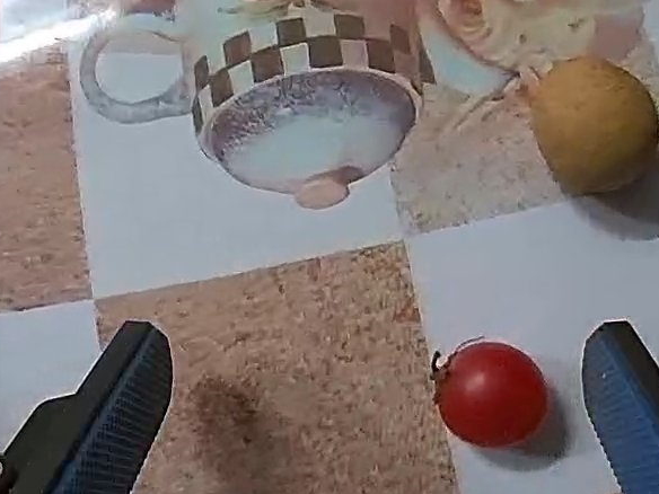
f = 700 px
Edge to edge, the glossy round red tomato spans 2cm.
Looking through the camera, the glossy round red tomato is about 12cm away.
